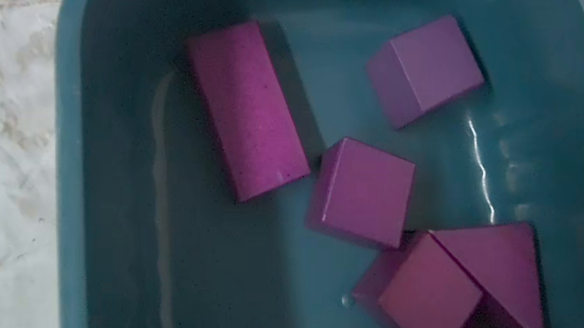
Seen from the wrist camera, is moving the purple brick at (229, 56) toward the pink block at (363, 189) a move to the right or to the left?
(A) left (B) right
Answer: (B)
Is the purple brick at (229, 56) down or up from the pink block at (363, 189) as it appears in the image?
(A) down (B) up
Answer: (B)
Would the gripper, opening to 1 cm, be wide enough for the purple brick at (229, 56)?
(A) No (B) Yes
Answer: (A)
